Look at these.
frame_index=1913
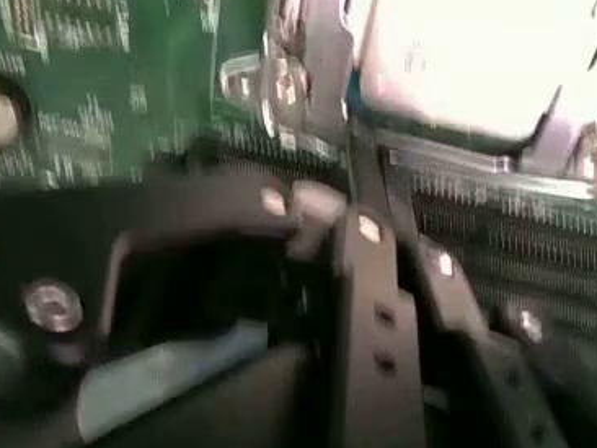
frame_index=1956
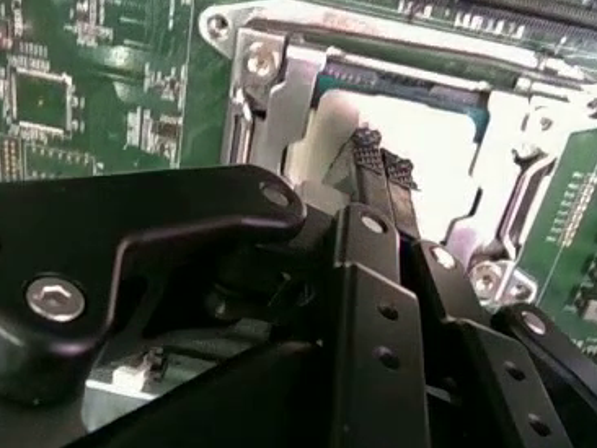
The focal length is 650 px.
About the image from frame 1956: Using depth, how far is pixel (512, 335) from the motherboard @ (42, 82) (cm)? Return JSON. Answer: {"answer_cm": 13.3}
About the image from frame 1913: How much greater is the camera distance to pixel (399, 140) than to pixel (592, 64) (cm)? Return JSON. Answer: {"answer_cm": 2.1}
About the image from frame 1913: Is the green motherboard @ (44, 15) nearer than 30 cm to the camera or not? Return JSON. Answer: {"answer": true}
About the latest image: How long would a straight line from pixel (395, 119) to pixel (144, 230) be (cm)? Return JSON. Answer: {"answer_cm": 8.4}
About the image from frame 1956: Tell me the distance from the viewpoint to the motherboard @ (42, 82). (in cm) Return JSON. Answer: {"answer_cm": 17.1}
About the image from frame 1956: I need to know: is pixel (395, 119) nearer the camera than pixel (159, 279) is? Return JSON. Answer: {"answer": false}
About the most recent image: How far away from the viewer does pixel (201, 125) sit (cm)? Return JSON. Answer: {"answer_cm": 17.1}
